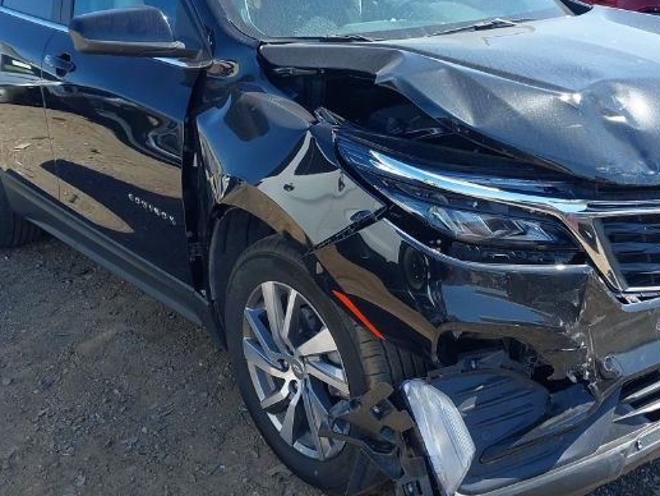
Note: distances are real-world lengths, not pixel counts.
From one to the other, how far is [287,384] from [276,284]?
1.13 feet

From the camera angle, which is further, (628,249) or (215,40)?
(215,40)

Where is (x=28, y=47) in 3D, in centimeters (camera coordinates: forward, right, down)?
(410, -140, -93)

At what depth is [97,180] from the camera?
370 centimetres

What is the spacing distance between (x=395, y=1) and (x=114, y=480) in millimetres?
2034

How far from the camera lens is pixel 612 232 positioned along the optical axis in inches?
85.3

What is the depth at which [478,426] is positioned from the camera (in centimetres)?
212

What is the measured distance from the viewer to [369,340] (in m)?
2.33

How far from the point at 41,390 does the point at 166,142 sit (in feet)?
4.20

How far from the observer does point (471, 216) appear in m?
2.16

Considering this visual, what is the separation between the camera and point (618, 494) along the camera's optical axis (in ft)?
8.87

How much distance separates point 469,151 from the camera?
7.46ft

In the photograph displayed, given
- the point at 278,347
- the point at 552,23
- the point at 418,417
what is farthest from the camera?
the point at 552,23

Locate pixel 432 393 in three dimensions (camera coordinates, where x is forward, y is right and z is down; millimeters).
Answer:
(2124, 252, 355)

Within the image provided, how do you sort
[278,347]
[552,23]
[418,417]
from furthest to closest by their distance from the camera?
[552,23] → [278,347] → [418,417]

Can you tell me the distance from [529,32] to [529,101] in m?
0.84

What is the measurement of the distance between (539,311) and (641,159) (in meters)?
0.50

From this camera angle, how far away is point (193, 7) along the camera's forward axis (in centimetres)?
304

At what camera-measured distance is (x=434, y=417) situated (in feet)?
6.90

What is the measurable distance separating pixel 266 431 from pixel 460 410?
3.33ft

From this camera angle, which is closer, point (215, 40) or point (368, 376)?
point (368, 376)

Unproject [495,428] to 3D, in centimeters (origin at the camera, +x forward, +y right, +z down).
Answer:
(212, 41, 44)

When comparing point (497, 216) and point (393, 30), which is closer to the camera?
point (497, 216)
